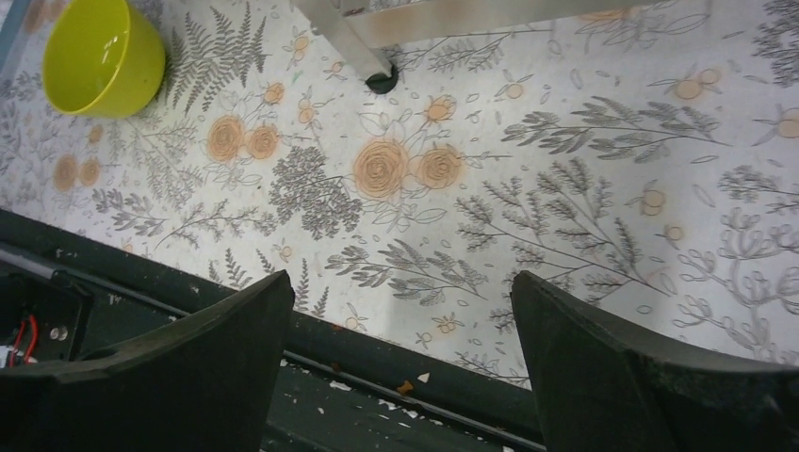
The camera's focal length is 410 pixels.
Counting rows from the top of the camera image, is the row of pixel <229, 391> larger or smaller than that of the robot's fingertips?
The row number is larger for pixel <229, 391>.
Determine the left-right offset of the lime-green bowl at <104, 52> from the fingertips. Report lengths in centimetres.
28.0 centimetres to the left.
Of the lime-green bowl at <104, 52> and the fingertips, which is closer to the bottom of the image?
The fingertips are closer to the bottom edge than the lime-green bowl at <104, 52>.
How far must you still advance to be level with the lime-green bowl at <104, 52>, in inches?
I'd say 11.4 inches.
